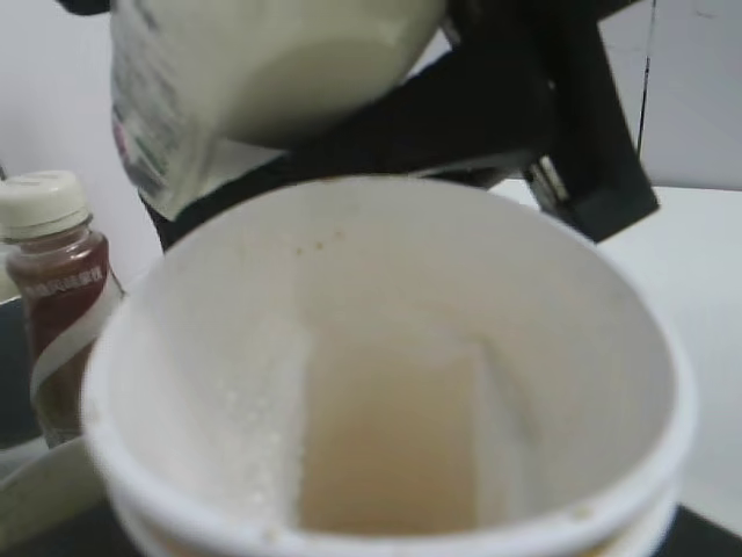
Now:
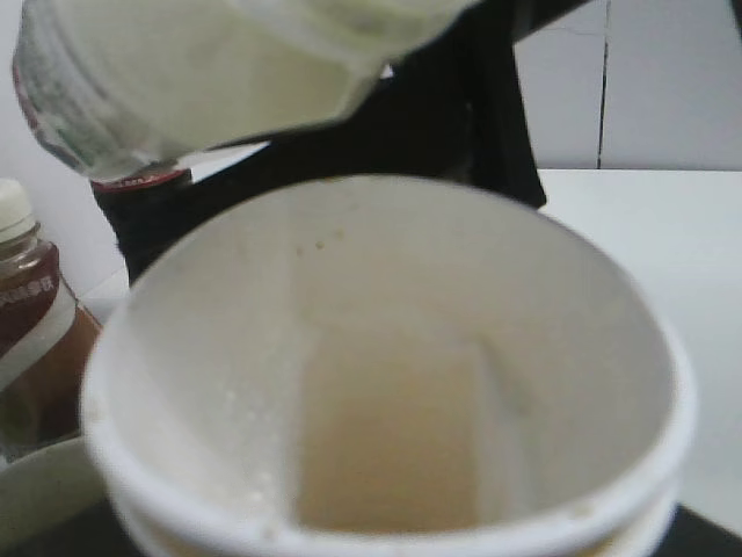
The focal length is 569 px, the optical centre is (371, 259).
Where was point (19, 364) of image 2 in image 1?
[65, 351]
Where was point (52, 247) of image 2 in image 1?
[103, 239]
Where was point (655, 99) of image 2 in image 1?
[695, 116]
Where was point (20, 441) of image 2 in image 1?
[61, 426]
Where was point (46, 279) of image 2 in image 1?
[96, 269]
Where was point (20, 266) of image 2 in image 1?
[71, 256]
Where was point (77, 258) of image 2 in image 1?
[114, 250]
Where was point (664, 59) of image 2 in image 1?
[707, 76]
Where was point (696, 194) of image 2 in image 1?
[734, 214]
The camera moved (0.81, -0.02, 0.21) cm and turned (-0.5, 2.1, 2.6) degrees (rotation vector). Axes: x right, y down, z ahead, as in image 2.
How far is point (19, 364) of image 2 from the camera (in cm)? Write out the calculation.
Same point in image 1: (65, 351)
Lens distortion: small
Without the rotation = (65, 351) rotated by (0.5, -2.1, -2.6) degrees = (43, 362)
Disparity in x = 43 - 19 = 24 px
Pixels from centre = 43 - 371 = -328 px
Depth = (focal length * move right - pixels from centre * move ahead) / disparity = (569 * 0.81 - (-328) * 0.21) / 24 = (460.89 - (-68.88)) / 24 = 529.77 / 24 = 22.1 cm
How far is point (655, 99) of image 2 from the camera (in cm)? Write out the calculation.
Same point in image 1: (695, 116)
Lens distortion: small
Without the rotation = (695, 116) rotated by (0.5, -2.1, -2.6) degrees = (662, 100)
Disparity in x = 662 - 655 = 7 px, too small to triangulate
Depth by eye ≈ 59.6 cm
